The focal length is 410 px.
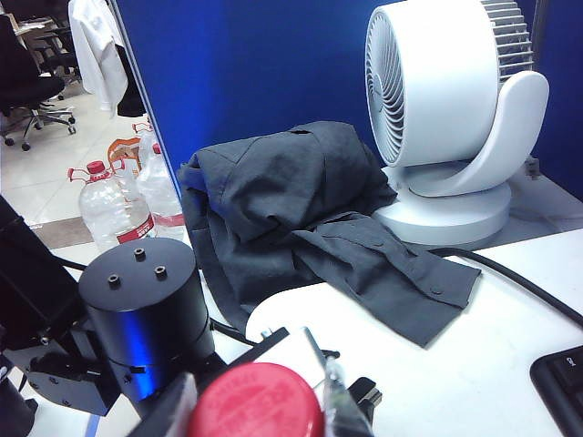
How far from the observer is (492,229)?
53.4 cm

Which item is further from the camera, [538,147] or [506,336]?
[538,147]

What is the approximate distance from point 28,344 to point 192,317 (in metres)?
0.11

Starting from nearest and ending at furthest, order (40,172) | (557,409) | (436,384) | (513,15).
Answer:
(557,409)
(436,384)
(513,15)
(40,172)

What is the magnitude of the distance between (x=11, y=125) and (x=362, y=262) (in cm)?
424.0

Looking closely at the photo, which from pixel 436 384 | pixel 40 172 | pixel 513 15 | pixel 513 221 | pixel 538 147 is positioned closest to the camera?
pixel 436 384

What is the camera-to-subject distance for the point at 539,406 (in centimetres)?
31.5

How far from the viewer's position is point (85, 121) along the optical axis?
3586 millimetres

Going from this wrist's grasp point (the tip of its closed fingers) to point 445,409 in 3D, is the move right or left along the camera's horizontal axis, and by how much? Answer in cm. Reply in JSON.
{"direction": "right", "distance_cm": 12.5}

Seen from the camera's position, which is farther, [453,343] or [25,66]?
[25,66]

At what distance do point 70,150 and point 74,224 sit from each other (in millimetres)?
1163

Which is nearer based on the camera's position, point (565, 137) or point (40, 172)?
point (565, 137)

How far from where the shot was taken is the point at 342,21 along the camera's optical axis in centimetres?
57.7

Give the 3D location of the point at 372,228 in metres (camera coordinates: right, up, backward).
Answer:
(0.084, -0.013, -0.459)

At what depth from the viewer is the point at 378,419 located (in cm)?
32.6

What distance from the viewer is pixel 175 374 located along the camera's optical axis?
0.23 m

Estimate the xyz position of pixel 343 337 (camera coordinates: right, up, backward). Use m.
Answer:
(0.045, -0.115, -0.395)

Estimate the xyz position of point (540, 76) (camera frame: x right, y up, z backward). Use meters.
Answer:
(0.246, 0.142, -0.419)

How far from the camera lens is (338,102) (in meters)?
0.64

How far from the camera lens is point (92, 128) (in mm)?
3388

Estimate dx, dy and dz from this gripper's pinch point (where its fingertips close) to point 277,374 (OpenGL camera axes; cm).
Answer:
(0.4, 0.0, -0.3)

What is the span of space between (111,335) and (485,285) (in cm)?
35.7

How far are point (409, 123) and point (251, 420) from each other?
41.4 cm

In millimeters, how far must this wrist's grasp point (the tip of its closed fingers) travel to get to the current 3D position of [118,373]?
168

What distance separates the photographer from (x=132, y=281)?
0.704 ft

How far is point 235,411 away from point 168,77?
56.7cm

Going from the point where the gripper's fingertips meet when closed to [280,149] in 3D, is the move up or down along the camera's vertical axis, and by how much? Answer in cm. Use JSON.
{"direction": "up", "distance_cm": 11.4}
